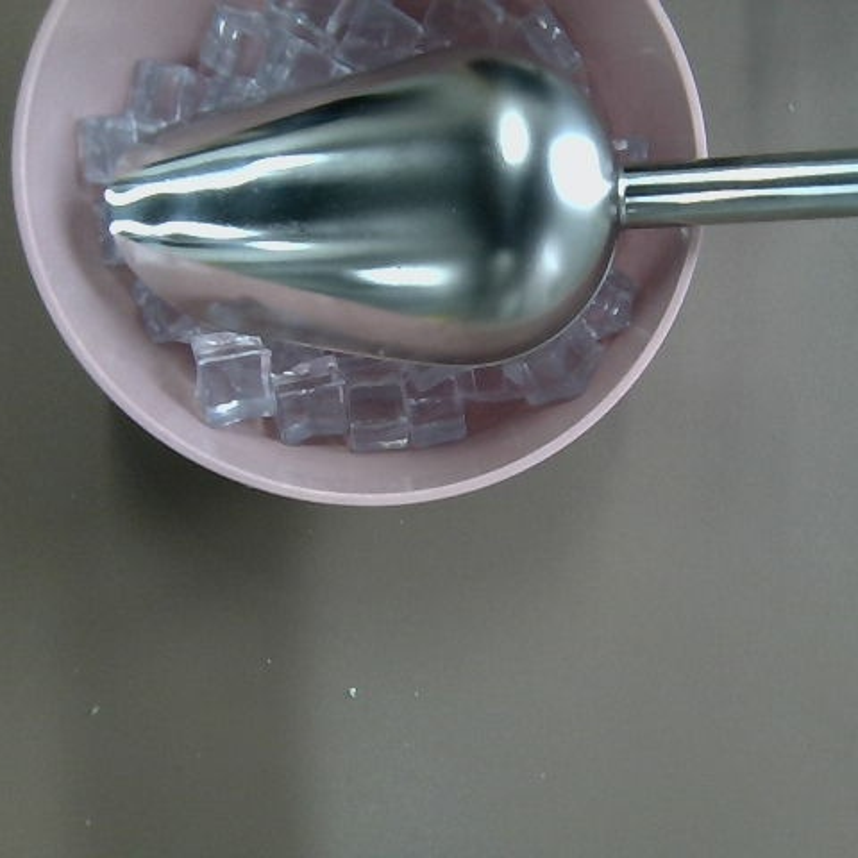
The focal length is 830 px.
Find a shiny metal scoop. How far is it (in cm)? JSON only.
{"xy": [428, 206], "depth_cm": 22.9}
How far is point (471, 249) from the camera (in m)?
0.231
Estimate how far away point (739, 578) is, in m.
0.346
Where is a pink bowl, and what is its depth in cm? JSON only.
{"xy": [90, 43], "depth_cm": 24.6}
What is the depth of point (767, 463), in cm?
34.9
